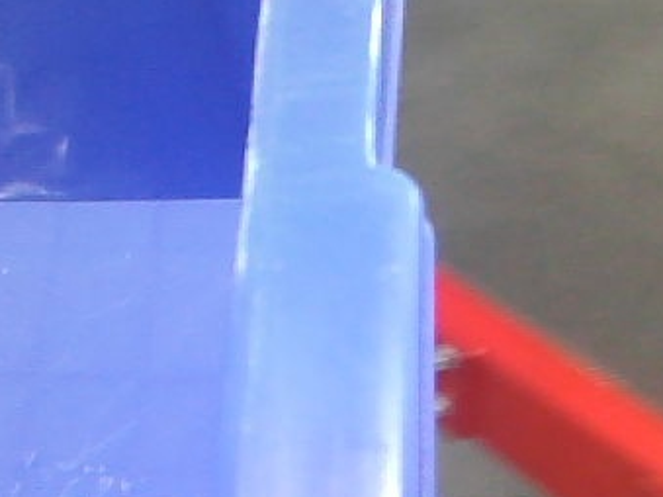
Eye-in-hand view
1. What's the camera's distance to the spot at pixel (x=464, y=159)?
about 69.6 cm
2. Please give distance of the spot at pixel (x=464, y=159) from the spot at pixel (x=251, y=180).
about 58.7 cm
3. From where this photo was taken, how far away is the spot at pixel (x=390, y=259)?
about 11.3 cm
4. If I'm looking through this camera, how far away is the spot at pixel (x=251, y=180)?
about 12.1 cm
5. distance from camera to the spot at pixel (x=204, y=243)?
about 30.7 cm
